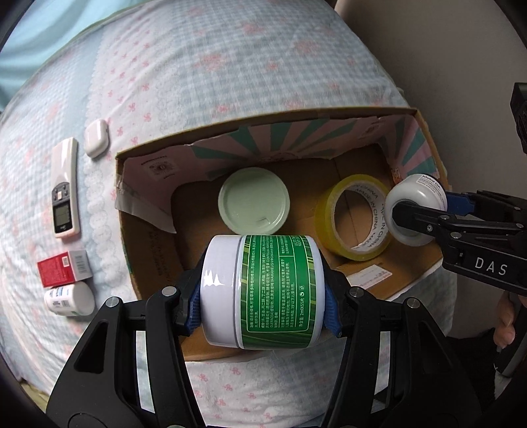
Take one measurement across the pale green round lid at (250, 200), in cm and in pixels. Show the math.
Real span ≈ 6.9 cm
Endpoints: (217, 201), (289, 200)
Span in pixels = √((289 - 217)² + (201 - 200)²) = 72 px
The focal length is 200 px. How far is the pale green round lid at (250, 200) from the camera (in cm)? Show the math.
Distance = focal length · real span / span in pixels = 200 · 6.9 / 72 = 19.2 cm
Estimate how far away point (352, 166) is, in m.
0.251
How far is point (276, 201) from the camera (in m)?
0.198
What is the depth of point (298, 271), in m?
0.085
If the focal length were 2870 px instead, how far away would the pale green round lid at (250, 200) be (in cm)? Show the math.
Distance = focal length · real span / span in pixels = 2870 · 6.9 / 72 = 275.0 cm
